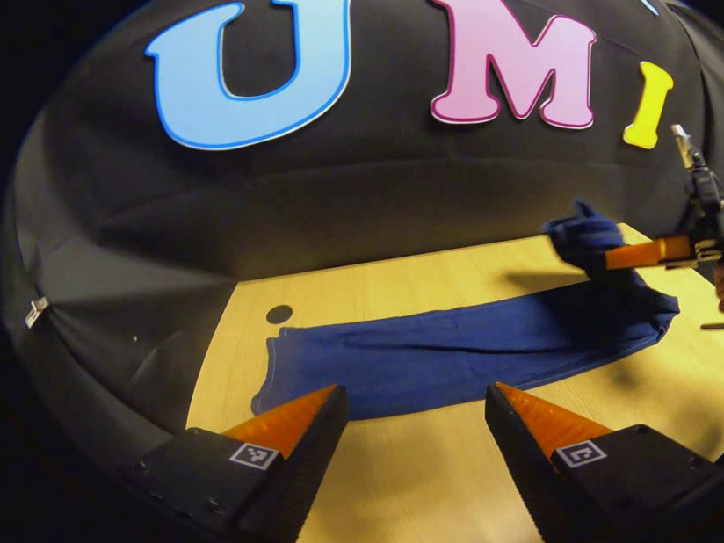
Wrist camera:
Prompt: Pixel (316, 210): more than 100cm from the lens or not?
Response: no

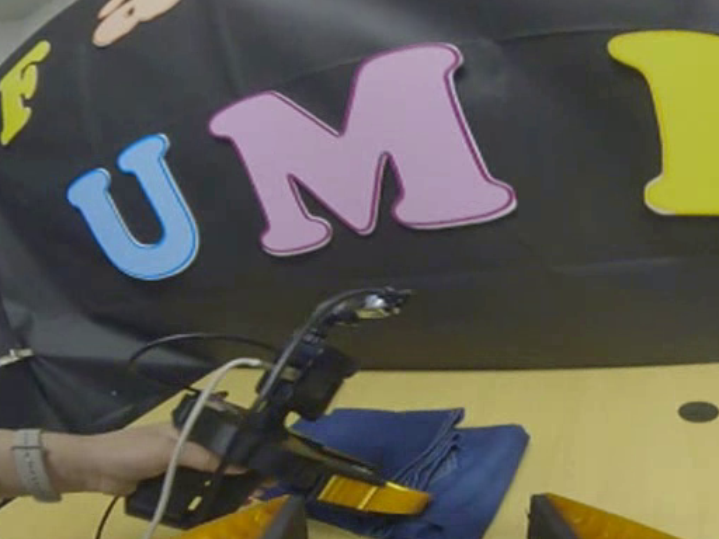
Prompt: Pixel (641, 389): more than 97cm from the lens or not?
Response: no

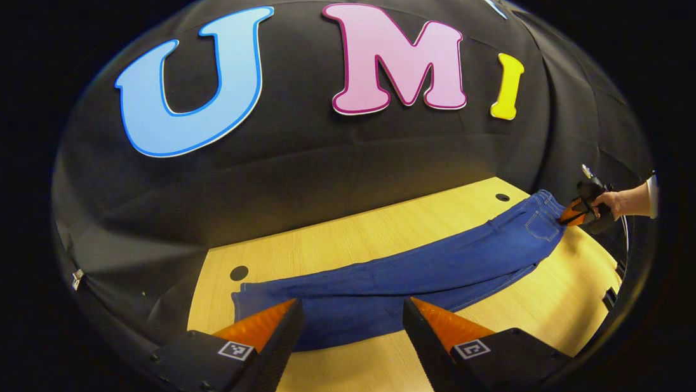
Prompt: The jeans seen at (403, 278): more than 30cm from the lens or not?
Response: yes

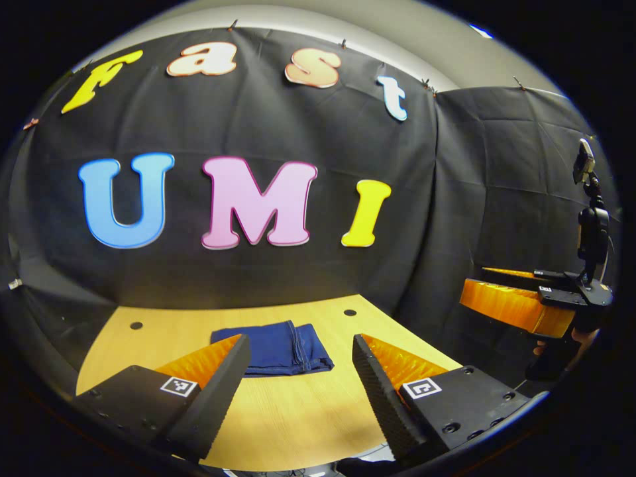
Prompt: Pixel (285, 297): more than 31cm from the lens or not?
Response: yes

